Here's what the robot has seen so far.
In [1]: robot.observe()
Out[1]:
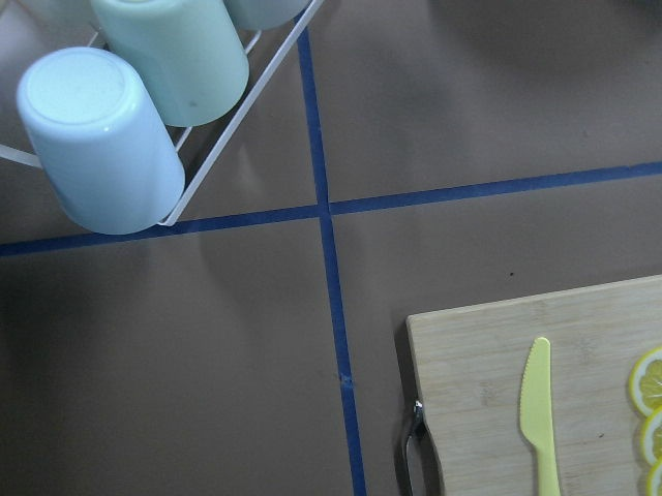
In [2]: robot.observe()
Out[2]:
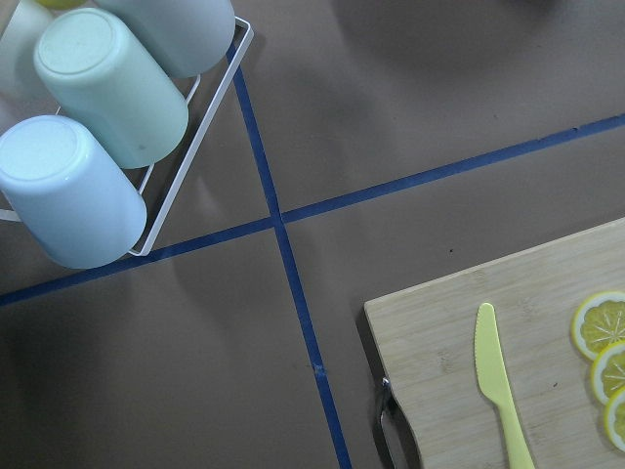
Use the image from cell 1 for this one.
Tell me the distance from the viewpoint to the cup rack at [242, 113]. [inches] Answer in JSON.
{"estimate_in": 14.9}
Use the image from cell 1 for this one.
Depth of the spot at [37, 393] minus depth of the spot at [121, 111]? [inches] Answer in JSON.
{"estimate_in": 6.0}
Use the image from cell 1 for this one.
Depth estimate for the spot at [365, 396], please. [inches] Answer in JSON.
{"estimate_in": 14.6}
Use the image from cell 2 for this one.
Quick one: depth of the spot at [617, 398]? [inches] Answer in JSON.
{"estimate_in": 13.9}
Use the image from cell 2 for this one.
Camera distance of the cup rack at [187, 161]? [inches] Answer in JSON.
{"estimate_in": 16.1}
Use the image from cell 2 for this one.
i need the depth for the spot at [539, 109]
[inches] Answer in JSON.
{"estimate_in": 15.3}
